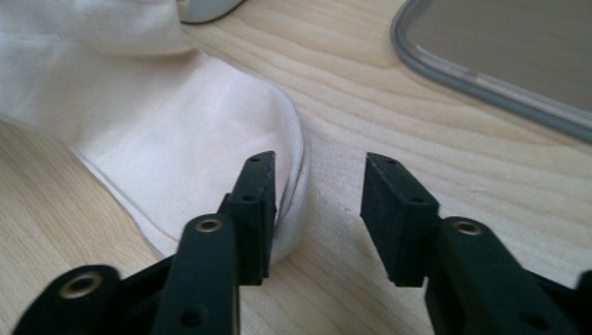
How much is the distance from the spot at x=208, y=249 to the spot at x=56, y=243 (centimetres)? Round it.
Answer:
about 12 centimetres
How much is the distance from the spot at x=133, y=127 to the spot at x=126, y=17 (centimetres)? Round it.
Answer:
about 5 centimetres
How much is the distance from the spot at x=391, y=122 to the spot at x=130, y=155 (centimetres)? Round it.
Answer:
about 12 centimetres
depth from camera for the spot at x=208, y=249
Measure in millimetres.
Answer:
about 60 millimetres
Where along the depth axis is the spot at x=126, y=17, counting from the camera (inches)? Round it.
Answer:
about 5 inches
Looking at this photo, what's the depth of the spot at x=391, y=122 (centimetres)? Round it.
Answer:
about 14 centimetres
